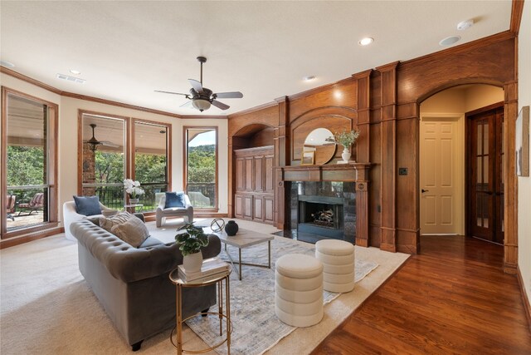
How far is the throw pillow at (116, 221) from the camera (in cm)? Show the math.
Opposite edges: (102, 228), (126, 211)
Actual size ≈ 32.5 cm
Apparent size = √((126 - 102)² + (228 - 211)²) = 29 px
Focal length ≈ 250 px
Depth = focal length × actual size / apparent size = 250 × 32.5 / 29 = 280.2 cm
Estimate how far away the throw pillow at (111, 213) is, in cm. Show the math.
Opposite edges: (101, 213), (118, 213)
Actual size ≈ 32.5 cm
Apparent size = 118 - 101 = 17 px
Depth = focal length × actual size / apparent size = 250 × 32.5 / 17 = 477.9 cm
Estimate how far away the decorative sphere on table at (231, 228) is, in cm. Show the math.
Opposite edges: (231, 220), (231, 236)
Actual size ≈ 22.0 cm
Apparent size = 236 - 220 = 16 px
Depth = focal length × actual size / apparent size = 250 × 22.0 / 16 = 343.8 cm
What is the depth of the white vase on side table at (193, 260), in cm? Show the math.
Opposite edges: (192, 253), (192, 273)
Actual size ≈ 13.5 cm
Apparent size = 273 - 253 = 20 px
Depth = focal length × actual size / apparent size = 250 × 13.5 / 20 = 168.8 cm
